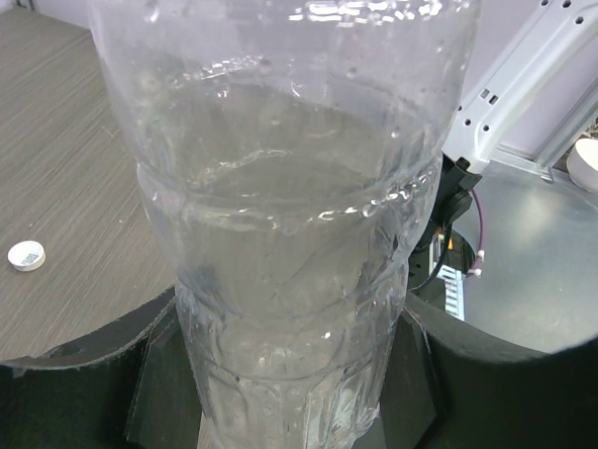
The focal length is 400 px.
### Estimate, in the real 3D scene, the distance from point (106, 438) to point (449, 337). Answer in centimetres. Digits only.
6.6

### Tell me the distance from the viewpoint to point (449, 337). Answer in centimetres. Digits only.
8.0

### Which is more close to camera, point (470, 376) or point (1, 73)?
point (470, 376)

